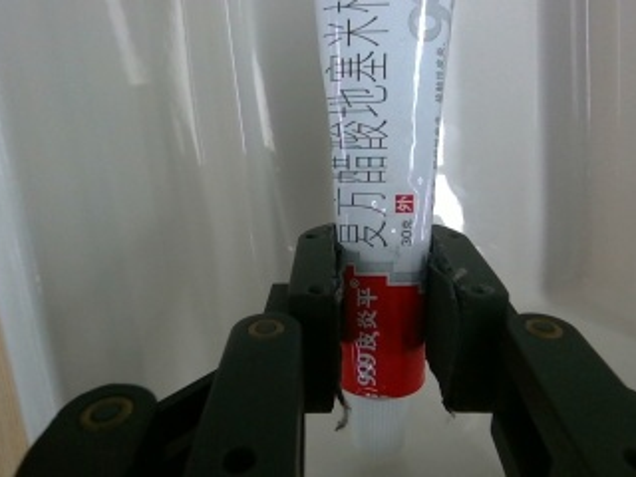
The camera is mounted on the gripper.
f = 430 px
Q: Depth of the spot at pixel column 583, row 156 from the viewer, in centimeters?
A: 18.1 cm
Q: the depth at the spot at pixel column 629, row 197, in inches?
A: 7.2 in
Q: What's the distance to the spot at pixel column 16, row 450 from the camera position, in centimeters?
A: 21.5 cm
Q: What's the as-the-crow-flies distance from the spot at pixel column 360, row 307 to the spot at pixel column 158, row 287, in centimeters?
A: 13.3 cm
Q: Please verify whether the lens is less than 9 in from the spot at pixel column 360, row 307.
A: yes
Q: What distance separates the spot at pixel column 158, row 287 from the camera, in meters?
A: 0.199 m
